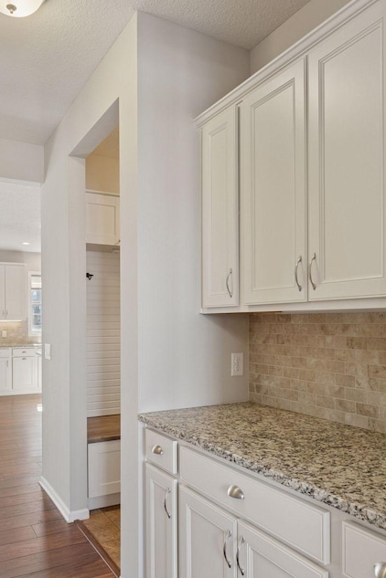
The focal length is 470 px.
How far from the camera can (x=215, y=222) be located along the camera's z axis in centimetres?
217

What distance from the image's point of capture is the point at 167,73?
228 centimetres

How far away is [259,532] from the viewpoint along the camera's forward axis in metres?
1.33

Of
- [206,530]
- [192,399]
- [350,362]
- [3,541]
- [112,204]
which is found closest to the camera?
[206,530]

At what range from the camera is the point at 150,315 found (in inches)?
83.3

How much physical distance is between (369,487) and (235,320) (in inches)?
51.8

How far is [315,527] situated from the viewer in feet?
3.73

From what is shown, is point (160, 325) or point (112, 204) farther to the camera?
point (112, 204)

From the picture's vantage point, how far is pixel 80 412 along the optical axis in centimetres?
300

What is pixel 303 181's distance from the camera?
1.70m

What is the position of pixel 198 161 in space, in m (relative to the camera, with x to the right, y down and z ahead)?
(0.02, -0.61, 2.32)

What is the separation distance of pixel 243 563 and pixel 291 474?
15.5 inches

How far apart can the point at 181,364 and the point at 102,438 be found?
1295 millimetres

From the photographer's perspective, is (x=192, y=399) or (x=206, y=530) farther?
(x=192, y=399)

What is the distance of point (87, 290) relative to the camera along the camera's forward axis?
3.53 metres

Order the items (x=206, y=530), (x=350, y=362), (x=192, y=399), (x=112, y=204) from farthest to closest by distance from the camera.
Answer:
1. (x=112, y=204)
2. (x=192, y=399)
3. (x=350, y=362)
4. (x=206, y=530)

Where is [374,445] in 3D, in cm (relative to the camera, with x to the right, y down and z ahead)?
(60, 52, 154)

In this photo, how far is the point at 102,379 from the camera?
3522mm

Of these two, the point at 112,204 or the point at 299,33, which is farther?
the point at 112,204

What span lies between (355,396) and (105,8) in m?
2.00

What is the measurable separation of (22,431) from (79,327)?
3.17 metres

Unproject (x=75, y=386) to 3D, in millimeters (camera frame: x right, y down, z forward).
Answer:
(-777, 649, 2991)

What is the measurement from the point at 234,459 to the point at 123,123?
167 cm
